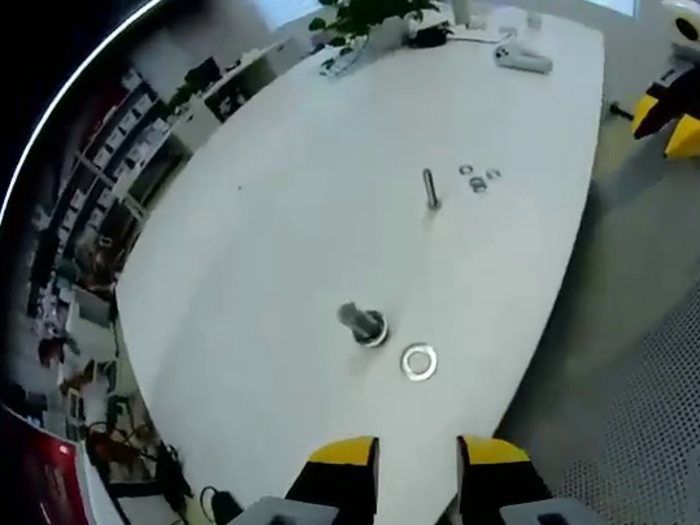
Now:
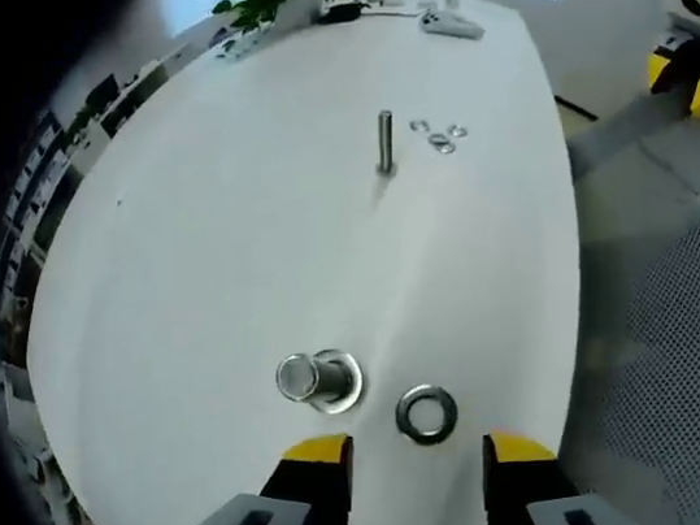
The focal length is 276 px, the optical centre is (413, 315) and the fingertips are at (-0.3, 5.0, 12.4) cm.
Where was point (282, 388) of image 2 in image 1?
[338, 315]
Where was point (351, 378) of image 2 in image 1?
[381, 327]
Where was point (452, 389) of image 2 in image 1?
[440, 351]
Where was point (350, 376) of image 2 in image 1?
[380, 325]
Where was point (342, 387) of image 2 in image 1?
[374, 332]
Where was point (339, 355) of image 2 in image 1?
[377, 315]
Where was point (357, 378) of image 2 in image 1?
[384, 328]
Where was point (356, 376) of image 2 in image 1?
[384, 326]
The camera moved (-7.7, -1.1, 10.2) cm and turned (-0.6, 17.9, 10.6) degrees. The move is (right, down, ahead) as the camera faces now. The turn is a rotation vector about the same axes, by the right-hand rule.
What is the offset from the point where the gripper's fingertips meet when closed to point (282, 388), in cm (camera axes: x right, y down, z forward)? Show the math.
In image 1: (338, 315)
Lens distortion: too large to triangulate
Depth ~ 9.3 cm
Right of the camera ~ -4.9 cm
Down from the camera ~ 2.8 cm
Offset = (right, down, depth) - fingertips = (-4.9, 2.8, 9.3) - (-0.3, 5.0, 12.4) = (-4.6, -2.2, -3.1) cm
Would closing now pinch that exact spot? no
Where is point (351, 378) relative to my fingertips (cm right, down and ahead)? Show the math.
In image 1: (381, 327)
Lens distortion: small
With the camera's turn undone = (381, 327) rotated by (0.6, -17.9, -10.6) degrees = (291, 340)
Disparity in x = 291 - 351 = -60 px
Pixels from centre = 291 - 413 = -122 px
Depth = (focal length * move right - pixels from centre * move ahead) / disparity = (276 * (-7.7) - (-122) * 10.2) / (-60) = (-2125.2 - (-1244.4)) / (-60) = -880.8 / (-60) = 14.7 cm
Right of the camera ~ -3.5 cm
Down from the camera ~ 3.5 cm
Offset = (right, down, depth) - fingertips = (-3.5, 3.5, 14.7) - (-0.3, 5.0, 12.4) = (-3.2, -1.5, 2.3) cm
Would closing now pinch that exact spot? no
